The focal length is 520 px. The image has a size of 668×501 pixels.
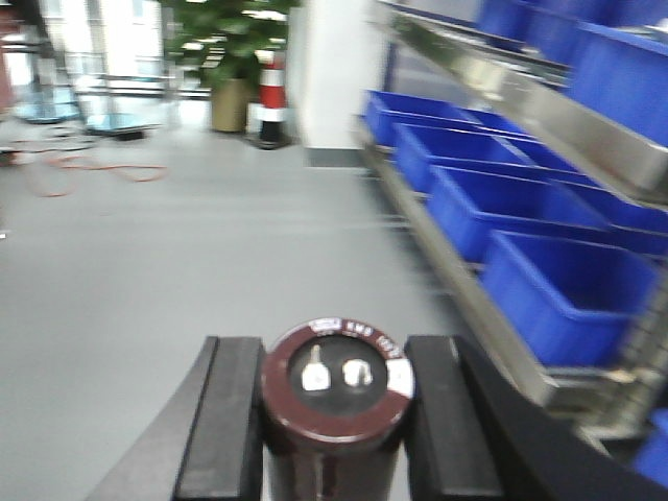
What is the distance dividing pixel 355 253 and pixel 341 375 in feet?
6.543

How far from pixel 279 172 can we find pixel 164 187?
590 millimetres

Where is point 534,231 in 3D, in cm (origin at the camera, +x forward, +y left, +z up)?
(150.9, -58.4, 0.8)

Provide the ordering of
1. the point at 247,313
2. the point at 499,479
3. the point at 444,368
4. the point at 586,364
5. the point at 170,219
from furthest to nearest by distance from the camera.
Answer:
the point at 170,219 → the point at 247,313 → the point at 586,364 → the point at 444,368 → the point at 499,479

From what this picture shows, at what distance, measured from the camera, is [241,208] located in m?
2.334

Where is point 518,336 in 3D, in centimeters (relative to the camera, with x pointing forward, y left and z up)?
(121.8, -43.2, -24.2)

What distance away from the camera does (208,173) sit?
2.607 metres

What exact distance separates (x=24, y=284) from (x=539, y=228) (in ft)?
5.422

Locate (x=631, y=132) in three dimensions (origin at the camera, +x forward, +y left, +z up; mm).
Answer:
(944, -540, 186)

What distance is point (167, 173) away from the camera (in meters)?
2.561

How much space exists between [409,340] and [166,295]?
1.739 meters

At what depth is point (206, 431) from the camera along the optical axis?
93 mm

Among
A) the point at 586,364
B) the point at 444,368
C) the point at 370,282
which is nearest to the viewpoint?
the point at 444,368

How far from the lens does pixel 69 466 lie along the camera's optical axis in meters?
1.193

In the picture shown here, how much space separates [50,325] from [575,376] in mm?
1460

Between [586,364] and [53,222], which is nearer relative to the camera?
[586,364]

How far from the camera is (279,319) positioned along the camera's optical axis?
170.0 centimetres

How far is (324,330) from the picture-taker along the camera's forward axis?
0.391 feet

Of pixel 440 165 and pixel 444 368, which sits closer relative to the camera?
pixel 444 368

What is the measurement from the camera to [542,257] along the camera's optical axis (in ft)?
4.672

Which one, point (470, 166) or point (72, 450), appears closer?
point (72, 450)

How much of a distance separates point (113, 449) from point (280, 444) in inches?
52.58

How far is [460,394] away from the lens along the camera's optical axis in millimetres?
106
